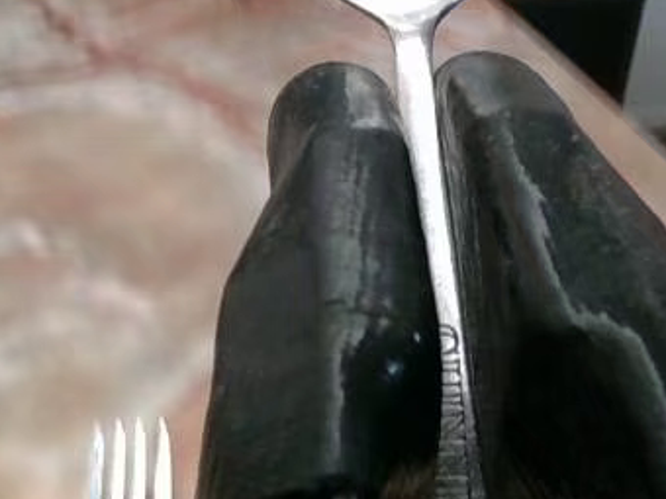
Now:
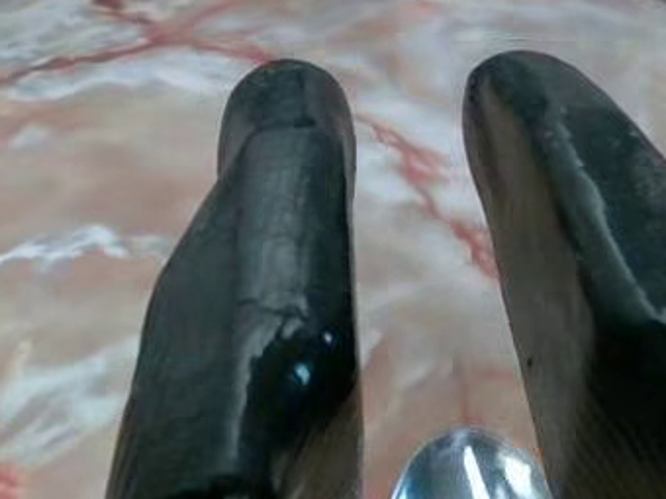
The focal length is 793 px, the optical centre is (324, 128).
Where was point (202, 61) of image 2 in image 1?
[140, 90]
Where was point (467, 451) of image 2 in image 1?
hidden
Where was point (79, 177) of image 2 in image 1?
[16, 184]
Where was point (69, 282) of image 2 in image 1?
out of view
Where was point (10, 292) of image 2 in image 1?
out of view
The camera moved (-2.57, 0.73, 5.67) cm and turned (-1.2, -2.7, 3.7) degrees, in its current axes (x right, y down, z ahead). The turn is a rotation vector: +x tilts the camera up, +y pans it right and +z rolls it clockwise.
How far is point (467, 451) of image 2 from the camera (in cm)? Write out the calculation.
Same point in image 1: hidden, so can't triangulate
Estimated depth ≈ 17.4 cm
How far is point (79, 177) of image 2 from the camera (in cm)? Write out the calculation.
Same point in image 1: (16, 184)
Lens distortion: small
Without the rotation = (16, 184) rotated by (1.2, 2.7, -3.7) degrees = (62, 185)
Parallax in x = 62 - 79 = -17 px
Pixels from centre = 62 - 324 = -262 px
Depth = (focal length · move right - pixels from centre · move ahead) / parallax = (793 · (-2.57) - (-262) · 5.67) / (-17) = (-2038.01 - (-1485.54)) / (-17) = -552.47 / (-17) = 32.5 cm
